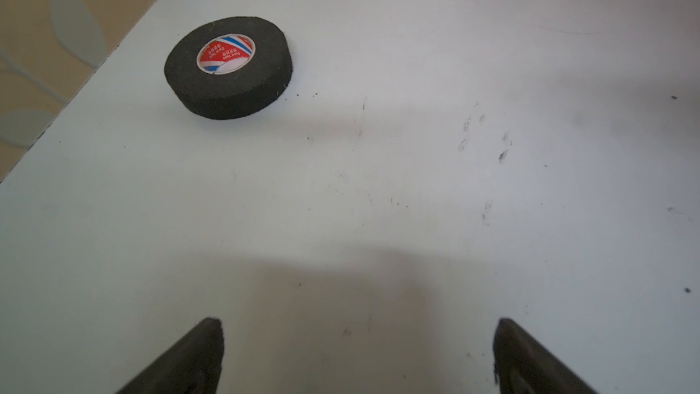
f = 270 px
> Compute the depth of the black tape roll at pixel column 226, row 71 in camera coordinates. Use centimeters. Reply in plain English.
From the viewpoint of this photo, the black tape roll at pixel column 226, row 71 is 19 centimeters away.
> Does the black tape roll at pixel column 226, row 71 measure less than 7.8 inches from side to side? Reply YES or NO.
YES
